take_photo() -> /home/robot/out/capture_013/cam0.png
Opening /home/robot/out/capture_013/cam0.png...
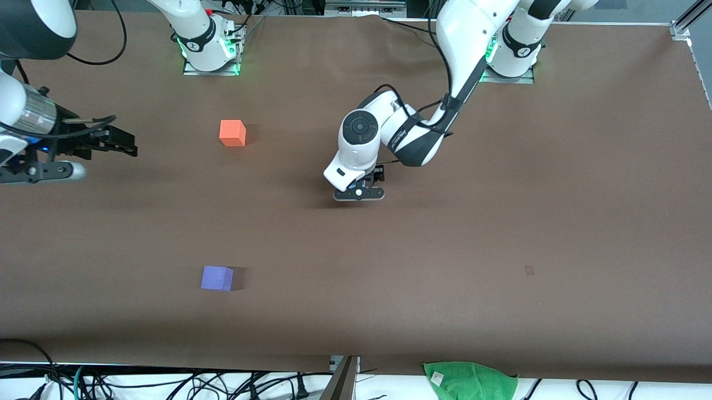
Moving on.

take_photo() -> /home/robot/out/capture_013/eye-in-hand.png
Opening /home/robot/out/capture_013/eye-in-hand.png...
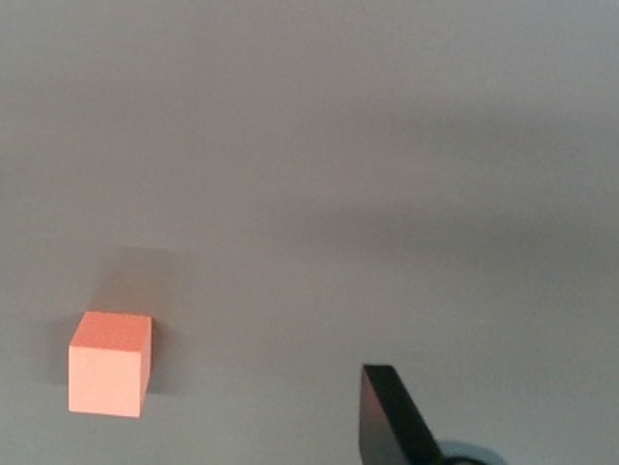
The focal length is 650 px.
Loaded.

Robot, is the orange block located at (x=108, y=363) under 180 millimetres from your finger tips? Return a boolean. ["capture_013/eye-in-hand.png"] false
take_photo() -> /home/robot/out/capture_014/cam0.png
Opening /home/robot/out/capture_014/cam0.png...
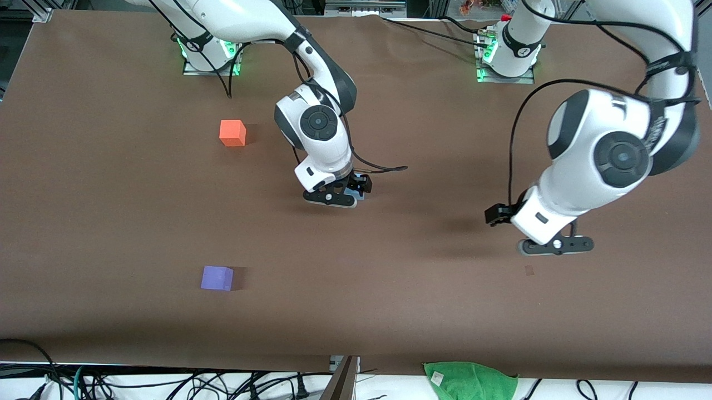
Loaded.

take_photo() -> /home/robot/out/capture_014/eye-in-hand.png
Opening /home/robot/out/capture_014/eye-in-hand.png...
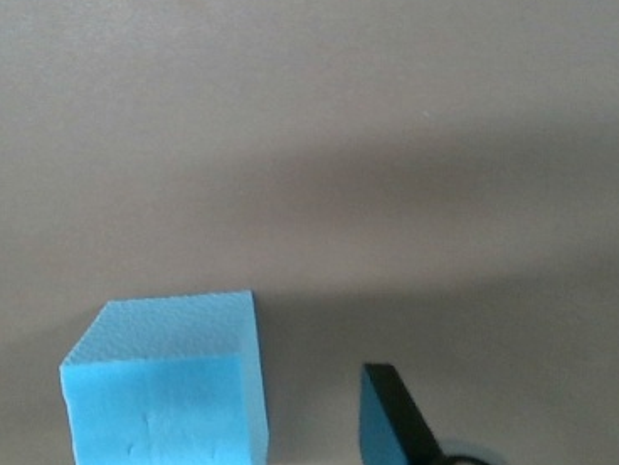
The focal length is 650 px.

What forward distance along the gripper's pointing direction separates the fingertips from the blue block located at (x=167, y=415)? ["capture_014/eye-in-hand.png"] 31 millimetres
